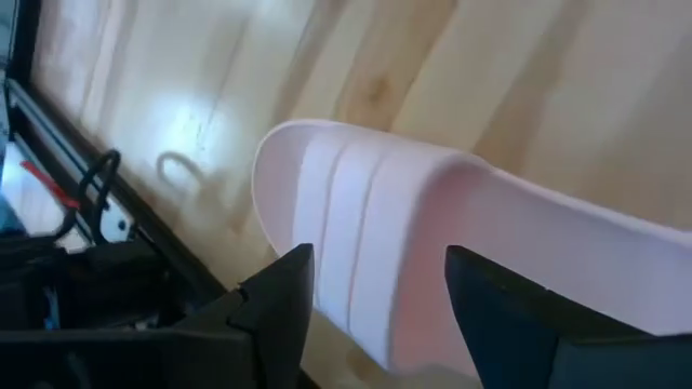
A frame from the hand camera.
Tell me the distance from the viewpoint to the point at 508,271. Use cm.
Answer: Around 8.3 cm.
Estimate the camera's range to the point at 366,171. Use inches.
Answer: The camera is 5.5 in from the point at 366,171.
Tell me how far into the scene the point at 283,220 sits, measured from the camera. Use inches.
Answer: Approximately 8.2 in.
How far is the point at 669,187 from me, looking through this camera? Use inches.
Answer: That's 5.3 in.
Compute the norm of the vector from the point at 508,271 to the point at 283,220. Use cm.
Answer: Around 14.7 cm, point to point.
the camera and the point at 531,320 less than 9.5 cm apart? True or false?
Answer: True.
